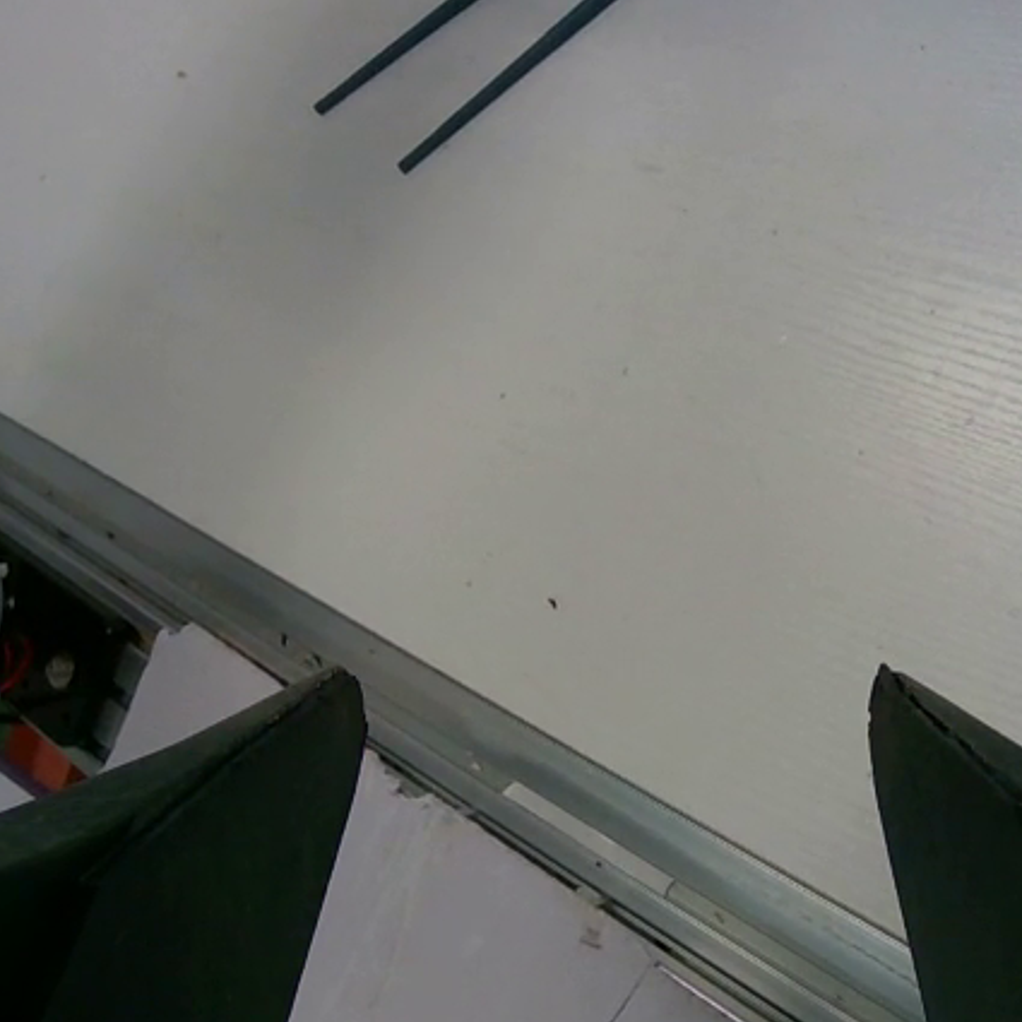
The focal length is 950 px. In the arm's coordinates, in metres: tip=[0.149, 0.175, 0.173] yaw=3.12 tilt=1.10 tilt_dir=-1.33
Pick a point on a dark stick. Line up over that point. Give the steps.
Dark stick: pixel (422, 152)
Where the gripper would land: (873, 709)
Gap right in the image ≈ -0.185 m
Gap up in the image ≈ 0.237 m
Image right, in the arm's axes = (cos(yaw), sin(yaw)) = (cos(3.12), sin(3.12)) = (-1.000, 0.022)
Image up, in the arm's axes = (-sin(yaw), cos(yaw)) = (-0.022, -1.000)
Move = gap right × image right + gap up × image up = -0.185 × (-1.000, 0.022) + 0.237 × (-0.022, -1.000) = (0.180, -0.241) m
Target = tip + move = (0.149, 0.175) + (0.180, -0.241) = (0.329, -0.066) m
Distance to move = √(0.180² + (-0.241)²) = 0.301 m
Lined up already (within 0.02 m)? 0.301 ≥ 0.02, so no
